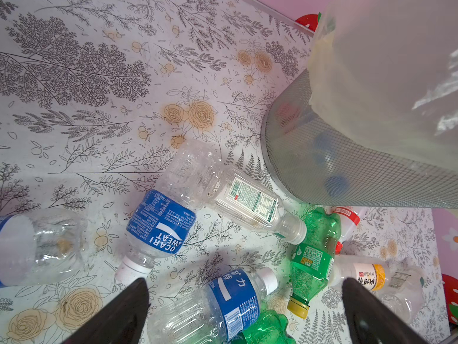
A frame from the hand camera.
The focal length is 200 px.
Gripper yanks the yellow cap at (297, 307) sideways, camera view: which way does it go, right or left? Answer: left
To stop the blue-labelled bottle at (163, 218) from being pushed sideways into the green bottle at (311, 260), which side of the blue-labelled bottle at (163, 218) should a stopper go on, right or left, as the camera sees it? Answer: right
Measured horizontally, which is nearer the right border of the photo: the blue-labelled bottle at (163, 218) or the green bottle at (311, 260)? Answer: the green bottle
If I draw an arrow from the gripper to the yellow cap at (297, 307), does it point left or right? Answer: right
